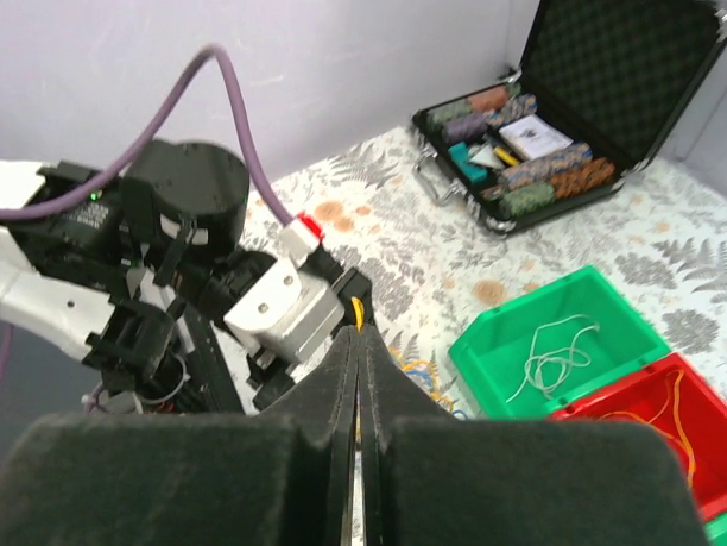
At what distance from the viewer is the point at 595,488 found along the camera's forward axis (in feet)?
0.101

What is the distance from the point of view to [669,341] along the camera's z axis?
529 mm

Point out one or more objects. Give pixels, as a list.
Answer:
- yellow strand (359, 313)

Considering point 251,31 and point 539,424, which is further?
point 251,31

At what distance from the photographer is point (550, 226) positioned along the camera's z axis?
65.5 cm

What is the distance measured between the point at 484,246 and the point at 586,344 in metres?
0.186

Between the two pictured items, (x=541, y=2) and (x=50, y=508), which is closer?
(x=50, y=508)

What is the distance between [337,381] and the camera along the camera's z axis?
0.096m

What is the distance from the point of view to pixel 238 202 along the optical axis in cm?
27.6

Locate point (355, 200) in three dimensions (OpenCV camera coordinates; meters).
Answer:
(-0.012, -0.114, 0.739)

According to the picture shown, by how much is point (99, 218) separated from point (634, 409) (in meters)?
0.521

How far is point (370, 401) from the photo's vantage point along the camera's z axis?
86mm

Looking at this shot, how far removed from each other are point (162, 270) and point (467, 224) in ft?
1.534

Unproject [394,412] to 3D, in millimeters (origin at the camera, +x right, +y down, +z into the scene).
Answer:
(5, 24, 81)

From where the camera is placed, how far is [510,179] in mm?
659

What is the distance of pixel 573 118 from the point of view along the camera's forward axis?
72.6 centimetres

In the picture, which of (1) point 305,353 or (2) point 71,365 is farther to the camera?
(2) point 71,365

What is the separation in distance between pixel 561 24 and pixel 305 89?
41.2cm
